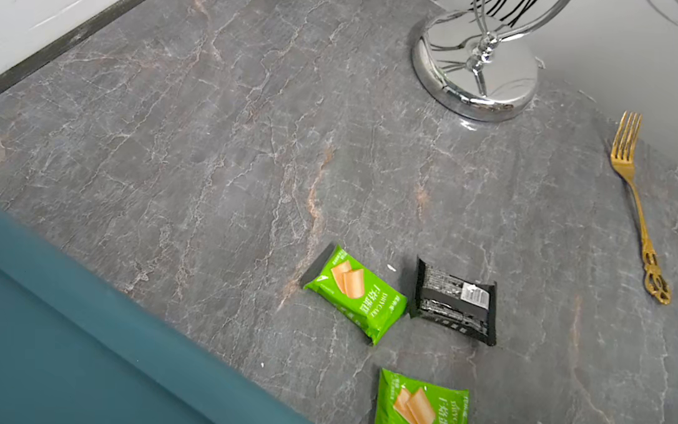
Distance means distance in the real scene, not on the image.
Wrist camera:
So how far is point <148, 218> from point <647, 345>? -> 467 millimetres.
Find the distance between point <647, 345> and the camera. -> 428 millimetres.
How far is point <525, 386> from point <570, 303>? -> 97 millimetres.
